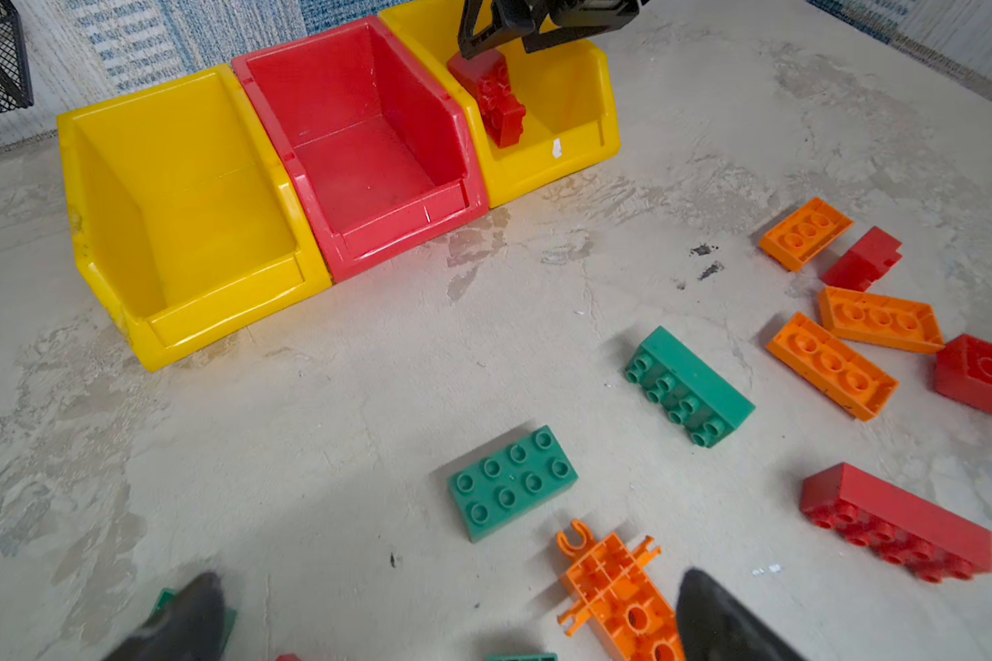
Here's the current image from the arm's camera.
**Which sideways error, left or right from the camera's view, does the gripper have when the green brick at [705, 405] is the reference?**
left

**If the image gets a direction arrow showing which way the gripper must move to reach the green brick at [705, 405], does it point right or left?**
right

